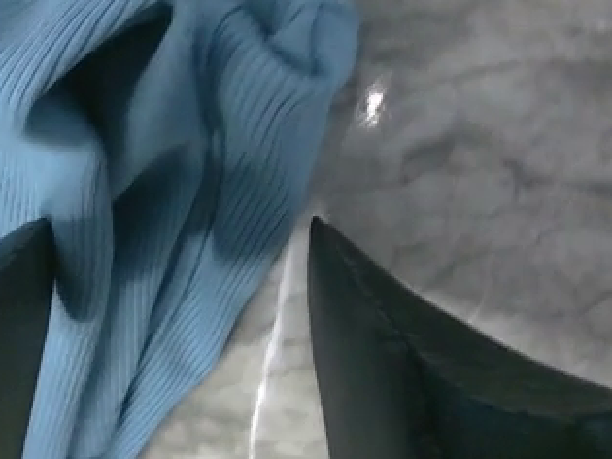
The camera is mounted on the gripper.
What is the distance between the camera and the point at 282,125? About 0.122 m.
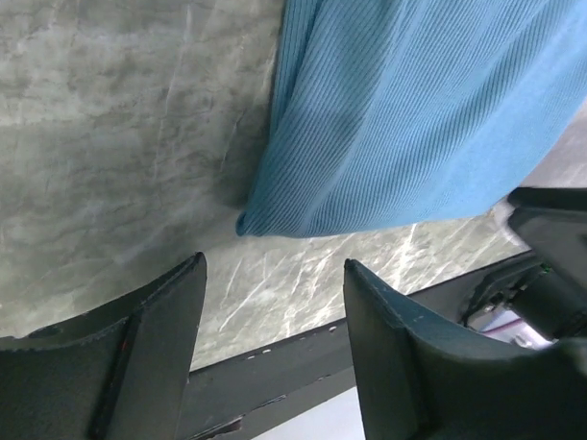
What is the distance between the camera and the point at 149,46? About 0.097 m.
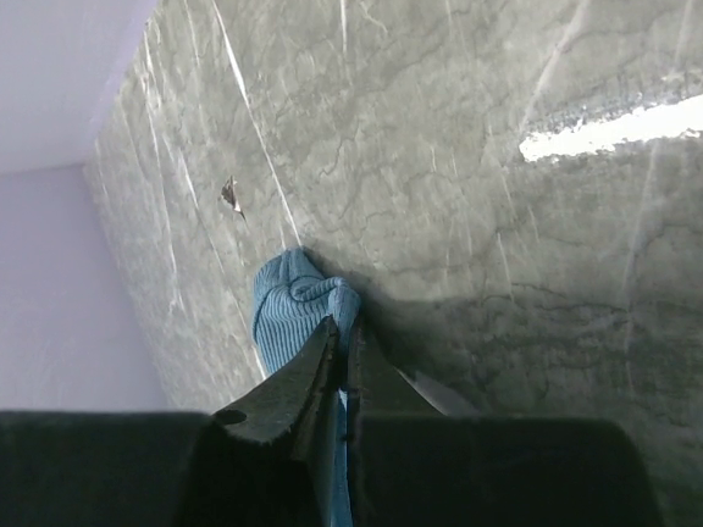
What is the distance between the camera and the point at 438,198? About 0.106 m.
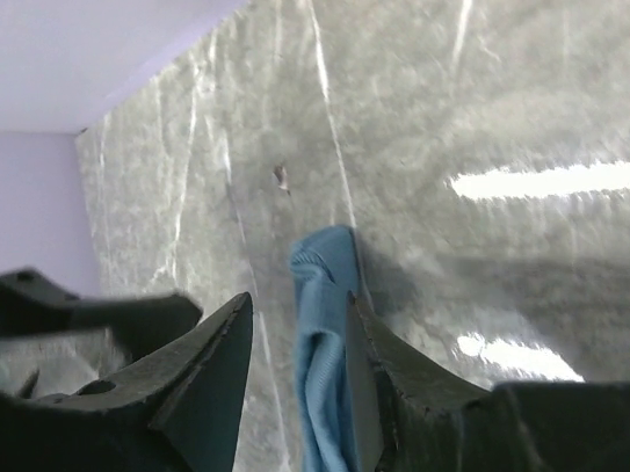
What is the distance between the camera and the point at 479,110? About 0.138 m.
